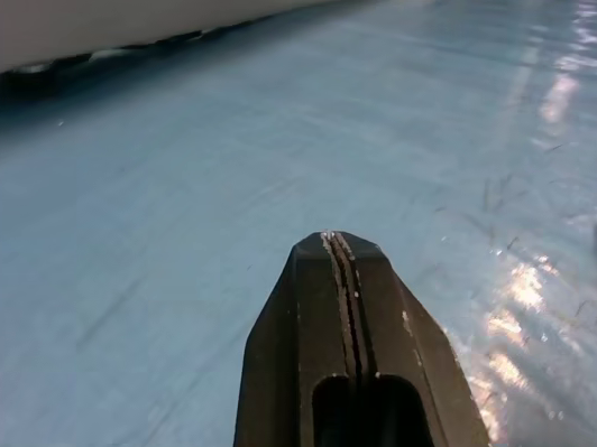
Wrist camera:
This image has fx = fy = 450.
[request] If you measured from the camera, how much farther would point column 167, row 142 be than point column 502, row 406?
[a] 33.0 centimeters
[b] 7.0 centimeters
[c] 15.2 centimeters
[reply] [c] 15.2 centimeters
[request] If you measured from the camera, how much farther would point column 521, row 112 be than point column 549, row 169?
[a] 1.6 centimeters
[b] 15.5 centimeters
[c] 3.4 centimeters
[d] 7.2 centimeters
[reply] [d] 7.2 centimeters
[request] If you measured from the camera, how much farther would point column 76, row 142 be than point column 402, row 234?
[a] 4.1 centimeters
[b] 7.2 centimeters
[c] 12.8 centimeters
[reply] [b] 7.2 centimeters
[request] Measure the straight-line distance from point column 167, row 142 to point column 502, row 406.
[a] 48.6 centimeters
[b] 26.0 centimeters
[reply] [b] 26.0 centimeters
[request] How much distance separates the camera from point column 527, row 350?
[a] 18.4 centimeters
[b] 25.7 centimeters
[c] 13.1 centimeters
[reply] [a] 18.4 centimeters
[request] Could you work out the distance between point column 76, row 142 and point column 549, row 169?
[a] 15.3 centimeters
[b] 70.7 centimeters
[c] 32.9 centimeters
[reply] [c] 32.9 centimeters
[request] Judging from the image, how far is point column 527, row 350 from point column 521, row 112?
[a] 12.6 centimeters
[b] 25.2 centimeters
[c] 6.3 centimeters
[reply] [b] 25.2 centimeters
